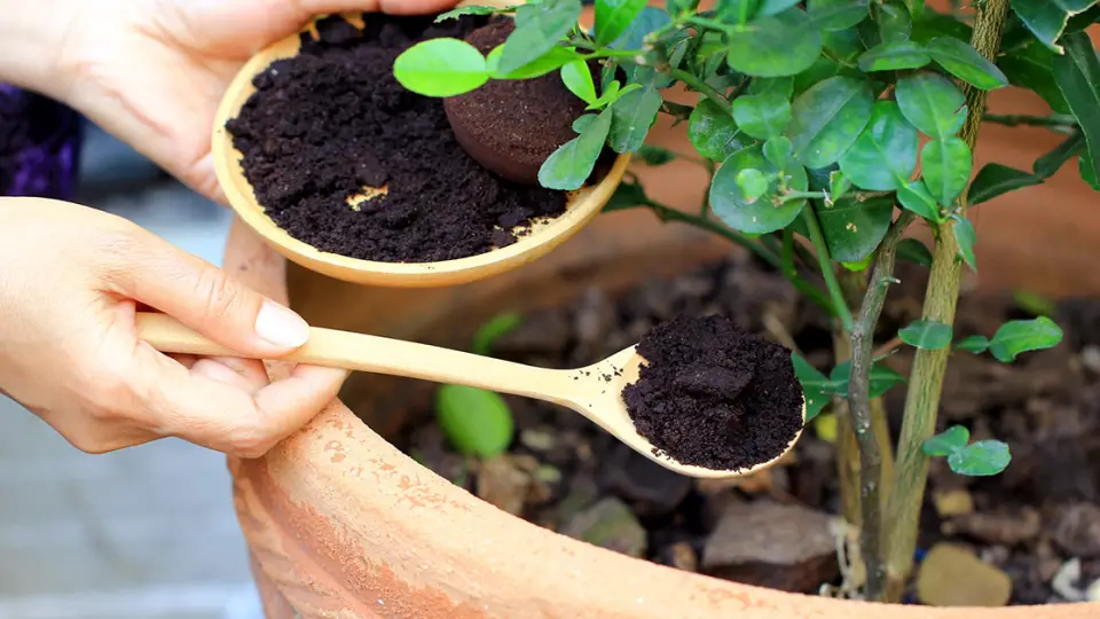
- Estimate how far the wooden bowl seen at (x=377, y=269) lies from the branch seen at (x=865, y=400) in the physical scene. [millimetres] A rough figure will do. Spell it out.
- One hundred forty-eight millimetres
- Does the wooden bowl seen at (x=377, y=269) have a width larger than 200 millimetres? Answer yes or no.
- No
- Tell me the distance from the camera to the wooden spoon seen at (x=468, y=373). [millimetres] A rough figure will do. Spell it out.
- Four hundred forty millimetres
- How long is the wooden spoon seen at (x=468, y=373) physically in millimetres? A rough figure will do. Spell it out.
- One hundred ninety-three millimetres
